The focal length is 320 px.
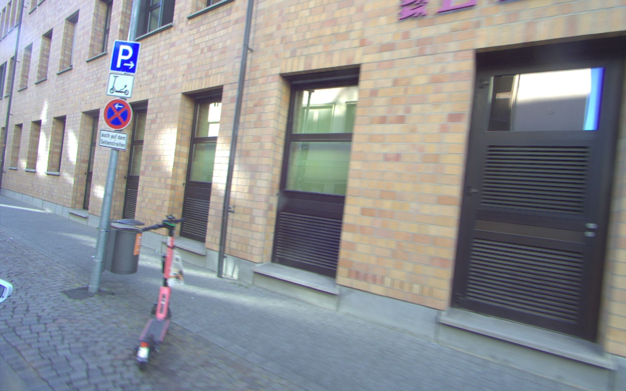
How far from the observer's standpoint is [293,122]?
5752 mm

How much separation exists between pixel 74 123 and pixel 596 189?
13907mm

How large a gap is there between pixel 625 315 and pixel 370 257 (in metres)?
2.64

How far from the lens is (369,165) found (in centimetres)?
453

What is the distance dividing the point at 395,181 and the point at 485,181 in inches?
44.3

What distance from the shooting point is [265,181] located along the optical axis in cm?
549

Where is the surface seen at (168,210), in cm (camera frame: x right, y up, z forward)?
(-329, -13, 724)

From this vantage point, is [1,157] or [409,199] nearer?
[409,199]

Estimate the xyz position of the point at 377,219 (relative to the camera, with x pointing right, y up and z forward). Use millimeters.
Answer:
(866, -202, 4452)

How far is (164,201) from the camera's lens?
24.1 feet

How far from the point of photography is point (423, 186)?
416cm

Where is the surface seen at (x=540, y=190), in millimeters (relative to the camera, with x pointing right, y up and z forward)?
(2705, 157, 3851)

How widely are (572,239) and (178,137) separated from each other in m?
7.24

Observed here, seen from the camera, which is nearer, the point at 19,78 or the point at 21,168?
the point at 21,168

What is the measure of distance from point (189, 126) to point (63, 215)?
7174 mm

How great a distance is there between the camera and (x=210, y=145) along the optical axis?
7398mm

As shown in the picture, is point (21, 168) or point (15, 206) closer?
point (15, 206)

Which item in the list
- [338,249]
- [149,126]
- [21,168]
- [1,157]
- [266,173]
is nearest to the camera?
[338,249]

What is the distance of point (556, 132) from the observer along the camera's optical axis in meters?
3.76

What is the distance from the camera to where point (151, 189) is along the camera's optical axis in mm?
7739

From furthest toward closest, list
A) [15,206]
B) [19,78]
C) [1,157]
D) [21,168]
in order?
[1,157]
[19,78]
[21,168]
[15,206]

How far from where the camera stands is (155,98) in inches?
312

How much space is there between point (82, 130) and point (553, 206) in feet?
42.6
